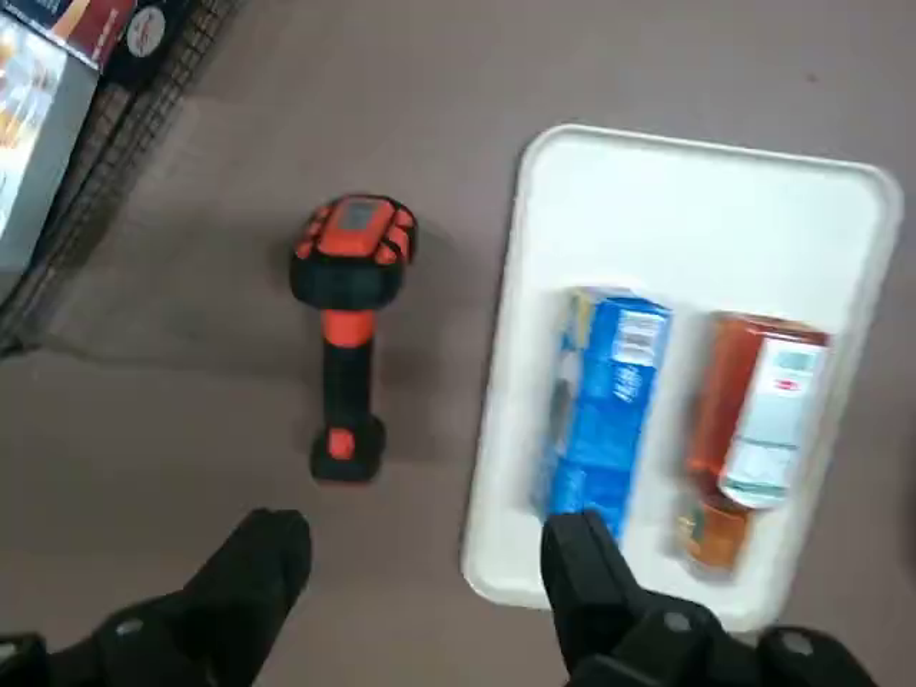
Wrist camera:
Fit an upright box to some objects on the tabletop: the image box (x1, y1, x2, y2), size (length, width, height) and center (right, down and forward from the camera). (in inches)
1. orange black barcode scanner: [291, 195, 416, 482], [7.2, 2.7, 3.7], [-2.6, -0.2, 14.6] in

